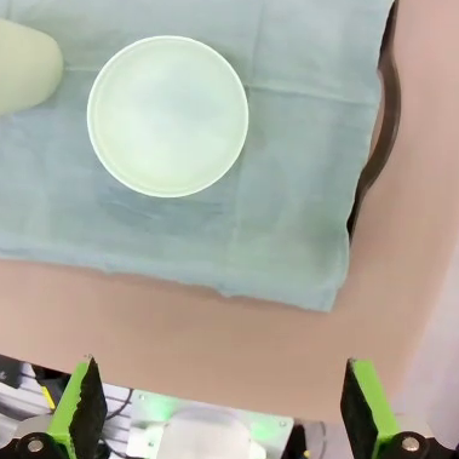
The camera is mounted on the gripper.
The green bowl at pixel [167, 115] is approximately 11.7 cm in width.
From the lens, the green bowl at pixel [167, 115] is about 33.1 cm away.
